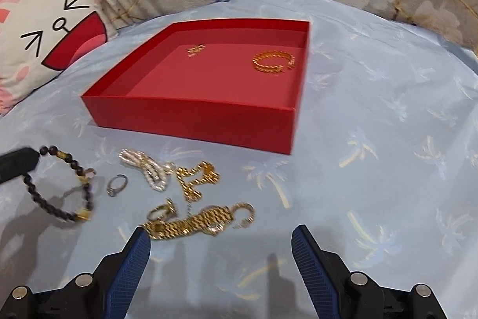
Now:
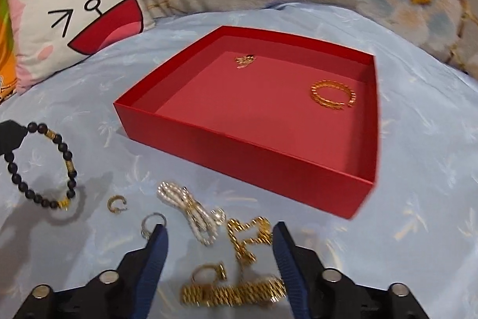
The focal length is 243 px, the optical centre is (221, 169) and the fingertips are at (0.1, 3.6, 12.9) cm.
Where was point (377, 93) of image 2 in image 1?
[306, 47]
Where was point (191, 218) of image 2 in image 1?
[146, 172]
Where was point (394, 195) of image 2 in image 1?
[336, 131]
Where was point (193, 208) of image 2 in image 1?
[147, 163]
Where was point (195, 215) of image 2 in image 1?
[149, 169]
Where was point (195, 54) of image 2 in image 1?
[151, 49]
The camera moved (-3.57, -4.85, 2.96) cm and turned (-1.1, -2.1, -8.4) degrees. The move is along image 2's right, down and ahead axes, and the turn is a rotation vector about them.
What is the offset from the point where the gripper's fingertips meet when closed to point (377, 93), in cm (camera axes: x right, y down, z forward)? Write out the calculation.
In image 1: (306, 47)
Lens distortion: too large to triangulate
Estimated depth ~ 20.2 cm
Right of the camera ~ 16.0 cm
Down from the camera ~ -7.8 cm
From the fingertips = (right, down, depth) - fingertips = (16.0, -7.8, 20.2) - (0.1, 3.6, 12.9) = (15.9, -11.4, 7.3) cm
If I closed now, would that point be between the fingertips? no
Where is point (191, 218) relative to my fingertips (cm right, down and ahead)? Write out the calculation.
In image 1: (146, 172)
Lens distortion: small
With the camera's turn undone = (146, 172) rotated by (1.1, 2.1, 8.4) degrees = (156, 157)
Shift in y = 157 - 218 = -61 px
Pixels from centre = 157 - 169 = -12 px
Depth = (focal length * move down - pixels from centre * move ahead) / shift = (243 * (-4.85) - (-12) * 2.96) / (-61) = (-1178.55 - (-35.52)) / (-61) = -1143.03 / (-61) = 18.7 cm
Right of the camera = (x - centre x) * depth / focal length = (191 - 221) * 18.7 / 243 = -2.3 cm
Down from the camera = (y - centre y) * depth / focal length = (218 - 169) * 18.7 / 243 = 3.8 cm
From the fingertips = (right, down, depth) - fingertips = (-2.3, 3.8, 18.7) - (0.1, 3.6, 12.9) = (-2.4, 0.2, 5.8) cm
If I closed now, would that point be between the fingertips? no
